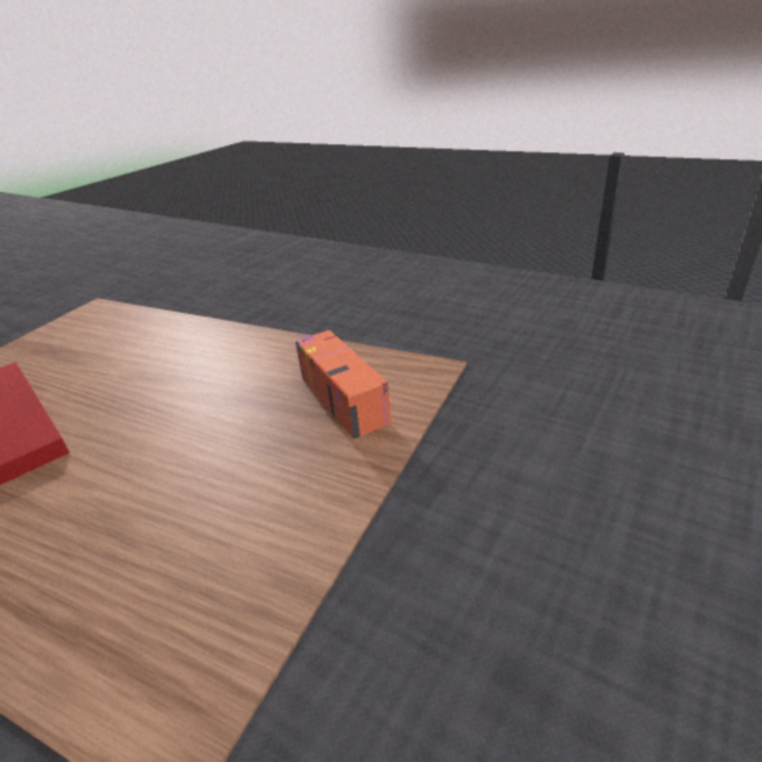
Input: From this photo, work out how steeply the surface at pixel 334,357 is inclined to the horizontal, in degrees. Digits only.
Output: 0
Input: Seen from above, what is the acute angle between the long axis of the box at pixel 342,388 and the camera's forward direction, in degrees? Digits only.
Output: 27
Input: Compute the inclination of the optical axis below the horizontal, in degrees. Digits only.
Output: 34
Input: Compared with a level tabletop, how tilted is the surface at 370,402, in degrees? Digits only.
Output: 90
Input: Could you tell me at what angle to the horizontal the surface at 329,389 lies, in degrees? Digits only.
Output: 89
